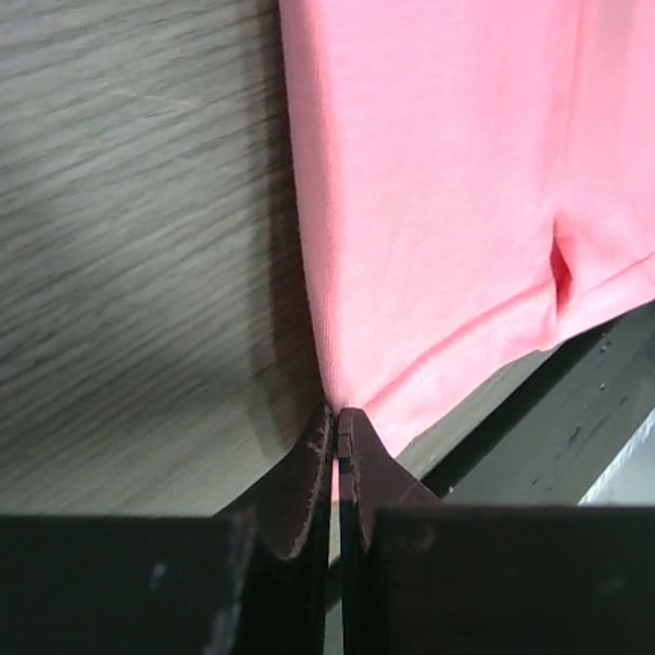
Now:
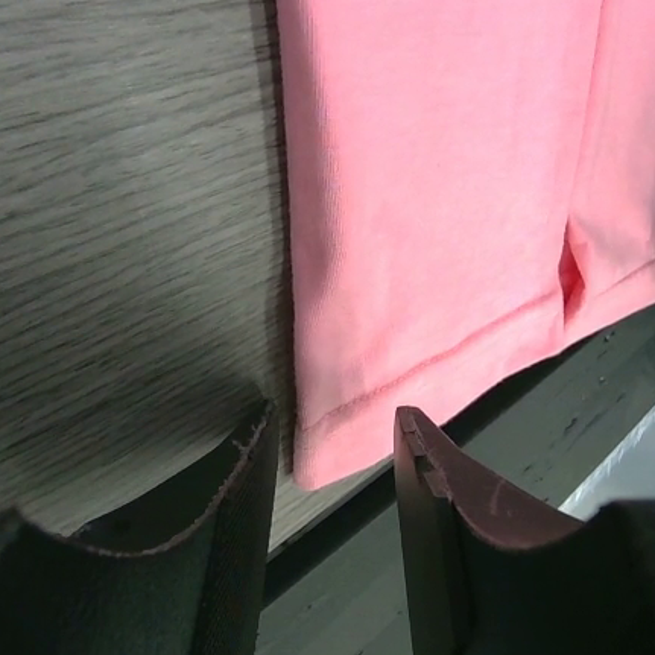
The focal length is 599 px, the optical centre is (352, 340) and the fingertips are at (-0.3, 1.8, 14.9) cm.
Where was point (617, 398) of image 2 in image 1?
[620, 402]
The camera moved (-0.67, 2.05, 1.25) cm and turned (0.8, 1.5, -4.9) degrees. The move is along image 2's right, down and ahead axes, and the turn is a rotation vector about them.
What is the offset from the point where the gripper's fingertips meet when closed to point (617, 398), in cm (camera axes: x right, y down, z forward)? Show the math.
In image 1: (620, 402)
Lens distortion: small
Without the rotation = (620, 402) rotated by (-0.8, -1.5, 4.9) degrees = (595, 432)
Shift in y = 432 - 398 = 34 px
Pixels from centre = 432 - 340 = 92 px
Depth = (focal length * move down - pixels from centre * move ahead) / shift = (599 * 2.05 - 92 * 1.25) / 34 = (1227.95 - 115) / 34 = 1112.95 / 34 = 32.7 cm
Right of the camera = (x - centre x) * depth / focal length = (617 - 352) * 32.7 / 599 = 14.5 cm
Down from the camera = (y - centre y) * depth / focal length = (398 - 340) * 32.7 / 599 = 3.2 cm
From the fingertips = (right, down, depth) - fingertips = (14.5, 3.2, 32.7) - (-0.3, 1.8, 14.9) = (14.8, 1.4, 17.8) cm
Between the fingers? no
